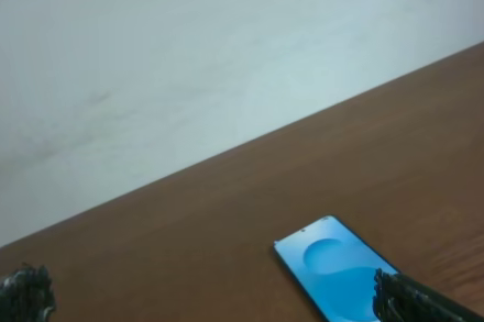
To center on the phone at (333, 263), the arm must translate right.
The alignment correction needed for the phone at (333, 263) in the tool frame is 10.6 centimeters to the right and 15.8 centimeters down.
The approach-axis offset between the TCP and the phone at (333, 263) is 18.7 centimeters.
